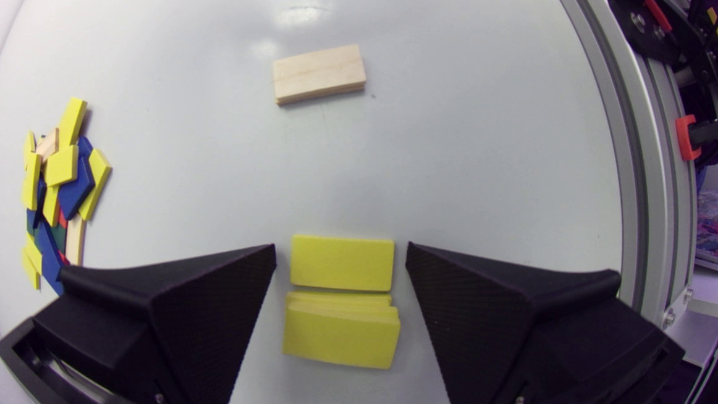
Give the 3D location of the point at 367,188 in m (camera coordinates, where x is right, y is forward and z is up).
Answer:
(0.004, 0.118, 0.006)

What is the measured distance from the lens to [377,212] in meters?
0.118

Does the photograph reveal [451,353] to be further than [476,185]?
No

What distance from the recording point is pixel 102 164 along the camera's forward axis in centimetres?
11.1

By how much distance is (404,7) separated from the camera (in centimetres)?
11.9

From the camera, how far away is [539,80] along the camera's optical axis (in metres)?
0.119

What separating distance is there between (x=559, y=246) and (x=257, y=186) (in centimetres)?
15.4

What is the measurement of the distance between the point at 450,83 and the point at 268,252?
0.111 m

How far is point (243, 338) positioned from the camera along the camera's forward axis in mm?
84

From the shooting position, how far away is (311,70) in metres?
0.109

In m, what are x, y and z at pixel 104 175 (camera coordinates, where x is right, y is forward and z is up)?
(-0.147, 0.113, 0.012)

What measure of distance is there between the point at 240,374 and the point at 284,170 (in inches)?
4.29

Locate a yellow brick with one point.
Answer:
(343, 263)

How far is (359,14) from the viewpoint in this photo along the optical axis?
0.388 feet

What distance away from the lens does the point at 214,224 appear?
4.62 inches

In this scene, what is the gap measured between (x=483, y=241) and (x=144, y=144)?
0.587 ft
